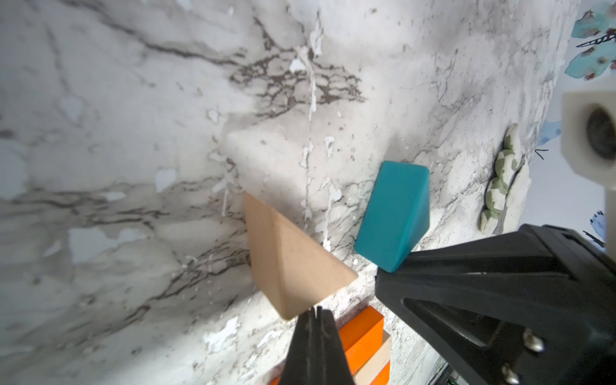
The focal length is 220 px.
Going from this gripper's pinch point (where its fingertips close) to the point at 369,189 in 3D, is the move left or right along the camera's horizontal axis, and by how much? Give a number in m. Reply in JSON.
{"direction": "right", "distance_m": 0.037}

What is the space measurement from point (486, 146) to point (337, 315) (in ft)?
0.86

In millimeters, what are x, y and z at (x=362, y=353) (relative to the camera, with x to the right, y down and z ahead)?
(37, 103, 151)

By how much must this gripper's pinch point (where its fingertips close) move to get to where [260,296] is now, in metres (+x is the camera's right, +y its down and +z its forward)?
(-0.024, -0.005, 0.009)

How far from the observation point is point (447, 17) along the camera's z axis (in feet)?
0.47

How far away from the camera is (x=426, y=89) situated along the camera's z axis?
0.15 m

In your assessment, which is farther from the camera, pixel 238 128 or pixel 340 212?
pixel 340 212

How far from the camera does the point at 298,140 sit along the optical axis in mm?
96

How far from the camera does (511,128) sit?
294mm

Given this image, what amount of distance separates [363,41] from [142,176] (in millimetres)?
108

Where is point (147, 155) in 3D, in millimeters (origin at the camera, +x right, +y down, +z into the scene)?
(-49, -12, 65)

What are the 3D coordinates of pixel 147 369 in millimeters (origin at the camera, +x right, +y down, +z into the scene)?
(-60, 60, 80)

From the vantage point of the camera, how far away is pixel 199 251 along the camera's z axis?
0.08m

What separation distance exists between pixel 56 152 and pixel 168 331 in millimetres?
65

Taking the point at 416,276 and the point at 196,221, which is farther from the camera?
the point at 416,276

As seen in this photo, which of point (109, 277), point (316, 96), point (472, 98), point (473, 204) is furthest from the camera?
point (473, 204)

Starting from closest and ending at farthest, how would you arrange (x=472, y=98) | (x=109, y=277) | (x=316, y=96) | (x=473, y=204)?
(x=109, y=277)
(x=316, y=96)
(x=472, y=98)
(x=473, y=204)

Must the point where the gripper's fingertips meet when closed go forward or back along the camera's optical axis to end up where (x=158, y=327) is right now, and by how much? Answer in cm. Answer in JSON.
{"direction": "back", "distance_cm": 1.7}

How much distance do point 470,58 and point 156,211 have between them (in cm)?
24.0

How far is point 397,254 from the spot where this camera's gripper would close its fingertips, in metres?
0.06

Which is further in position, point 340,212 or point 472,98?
point 472,98

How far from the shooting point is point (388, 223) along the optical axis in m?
0.12

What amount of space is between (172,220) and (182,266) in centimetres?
1.7

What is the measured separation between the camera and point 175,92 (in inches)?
2.58

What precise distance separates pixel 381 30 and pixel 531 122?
453mm

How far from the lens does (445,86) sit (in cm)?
16.4

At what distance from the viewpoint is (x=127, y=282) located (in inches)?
2.74
